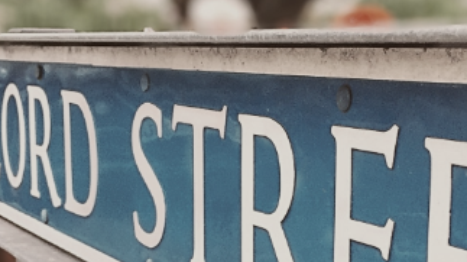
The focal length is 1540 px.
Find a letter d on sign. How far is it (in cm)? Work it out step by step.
Position in the image: (68, 154)
Edges: (75, 91), (84, 217)
Size in the image = √((84 − 75)² + (217 − 91)²) = 126 px
True size ≈ 9.5 cm
Depth = focal length × true size ÷ size in the image = 1540 × 9.5 ÷ 126 = 116.1 cm
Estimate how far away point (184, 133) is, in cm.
105.6
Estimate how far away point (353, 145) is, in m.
0.954
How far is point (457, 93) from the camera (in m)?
0.914
